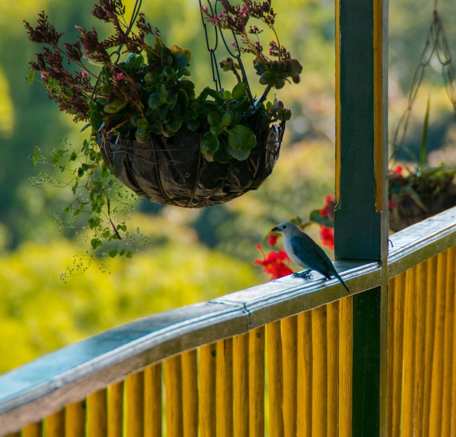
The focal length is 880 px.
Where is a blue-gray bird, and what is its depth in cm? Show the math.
Location: (306, 252)
Opposite edges: (278, 225), (348, 291)
Size in the image = sqrt((348 - 278)**2 + (291 - 225)**2) = 96 px
Actual size ~ 15.8 cm
Distance from the camera = focal length * actual size / size in the image = 880 * 15.8 / 96 = 144.8 cm
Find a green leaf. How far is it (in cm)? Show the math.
Location: (424, 136)
Opposite edges: (420, 171), (429, 94)
Size in the image = sqrt((429 - 420)**2 + (171 - 94)**2) = 78 px
Actual size ~ 19.8 cm
Distance from the camera = focal length * actual size / size in the image = 880 * 19.8 / 78 = 223.4 cm
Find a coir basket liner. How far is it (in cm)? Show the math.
Location: (188, 167)
Opposite edges: (107, 163), (272, 167)
Size in the image = sqrt((272 - 107)**2 + (167 - 163)**2) = 165 px
Actual size ~ 25.3 cm
Distance from the camera = focal length * actual size / size in the image = 880 * 25.3 / 165 = 134.9 cm
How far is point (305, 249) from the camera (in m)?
1.429
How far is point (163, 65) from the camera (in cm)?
133.4
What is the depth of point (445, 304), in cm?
187.8
